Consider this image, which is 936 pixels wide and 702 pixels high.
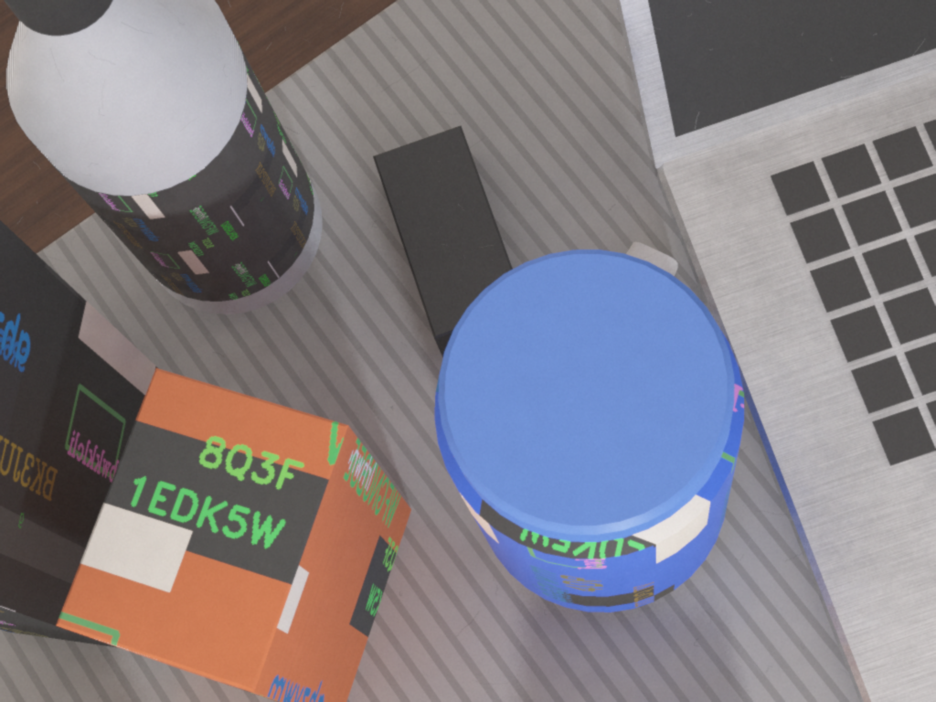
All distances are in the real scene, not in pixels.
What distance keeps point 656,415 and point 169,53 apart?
0.17 metres

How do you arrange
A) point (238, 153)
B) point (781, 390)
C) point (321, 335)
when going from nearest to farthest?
point (238, 153)
point (781, 390)
point (321, 335)

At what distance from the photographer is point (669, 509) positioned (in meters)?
0.42

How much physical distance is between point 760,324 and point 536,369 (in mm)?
149

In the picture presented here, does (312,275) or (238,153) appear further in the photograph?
(312,275)

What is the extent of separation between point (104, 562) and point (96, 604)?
0.46 inches

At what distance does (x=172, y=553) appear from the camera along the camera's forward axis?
44.0 cm

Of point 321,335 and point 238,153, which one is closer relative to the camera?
point 238,153

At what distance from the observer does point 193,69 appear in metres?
0.46

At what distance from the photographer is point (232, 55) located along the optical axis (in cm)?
47.1

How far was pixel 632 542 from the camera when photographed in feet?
1.42

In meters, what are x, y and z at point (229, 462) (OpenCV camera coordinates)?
(-0.066, 0.031, 0.446)

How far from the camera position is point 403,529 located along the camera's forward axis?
55.7 centimetres

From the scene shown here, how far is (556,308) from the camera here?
0.43 m

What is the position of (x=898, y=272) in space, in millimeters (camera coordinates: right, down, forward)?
(148, -27, 553)

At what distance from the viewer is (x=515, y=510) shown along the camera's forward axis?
16.57 inches

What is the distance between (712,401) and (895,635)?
14.5 centimetres
